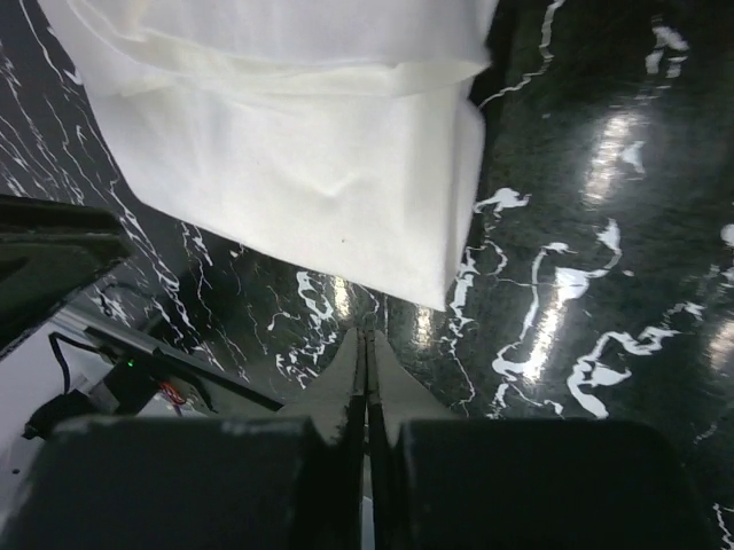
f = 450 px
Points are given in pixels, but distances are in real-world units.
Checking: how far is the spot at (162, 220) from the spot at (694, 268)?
0.311 m
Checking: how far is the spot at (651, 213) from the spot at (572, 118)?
0.045 m
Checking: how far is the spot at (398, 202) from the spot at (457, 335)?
0.108 m
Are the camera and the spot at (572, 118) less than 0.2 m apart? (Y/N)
Y
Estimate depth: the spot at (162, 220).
0.317 m
